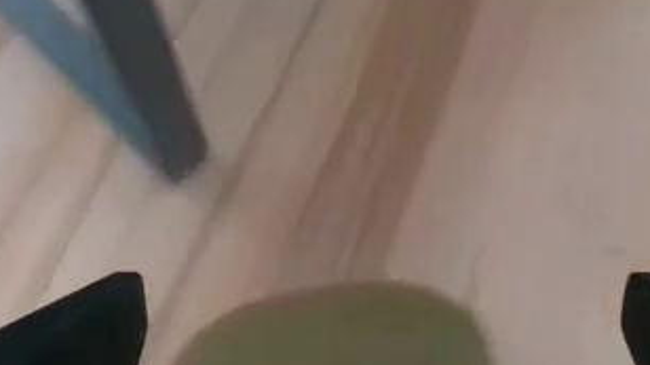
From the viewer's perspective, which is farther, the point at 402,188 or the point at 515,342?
the point at 402,188

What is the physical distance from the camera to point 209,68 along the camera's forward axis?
221 mm

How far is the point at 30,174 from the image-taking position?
207mm

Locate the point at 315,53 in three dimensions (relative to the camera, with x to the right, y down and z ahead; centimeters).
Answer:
(-0.3, -4.1, 22.1)

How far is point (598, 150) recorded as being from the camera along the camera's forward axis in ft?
0.653

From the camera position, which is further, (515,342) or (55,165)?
(55,165)

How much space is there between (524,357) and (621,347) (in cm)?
2.5

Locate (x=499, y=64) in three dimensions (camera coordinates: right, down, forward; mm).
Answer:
(55, -37, 215)

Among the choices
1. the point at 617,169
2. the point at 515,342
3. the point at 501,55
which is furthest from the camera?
the point at 501,55

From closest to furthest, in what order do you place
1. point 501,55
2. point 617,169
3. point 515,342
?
point 515,342
point 617,169
point 501,55

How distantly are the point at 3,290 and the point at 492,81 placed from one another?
0.156 meters

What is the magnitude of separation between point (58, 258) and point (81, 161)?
31mm

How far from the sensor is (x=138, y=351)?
10.4cm

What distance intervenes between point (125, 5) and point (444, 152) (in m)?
0.103

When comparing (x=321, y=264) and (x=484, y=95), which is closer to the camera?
(x=321, y=264)

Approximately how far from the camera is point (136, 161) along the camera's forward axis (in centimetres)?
20.6

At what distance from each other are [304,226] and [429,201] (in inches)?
1.42

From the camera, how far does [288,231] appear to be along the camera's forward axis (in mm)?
193

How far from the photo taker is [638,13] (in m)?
0.220

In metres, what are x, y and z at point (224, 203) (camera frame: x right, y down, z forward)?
(-0.029, 0.006, 0.198)

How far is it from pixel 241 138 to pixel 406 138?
50 mm

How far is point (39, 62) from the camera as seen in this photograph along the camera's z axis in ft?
0.741

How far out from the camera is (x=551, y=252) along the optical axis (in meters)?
0.186
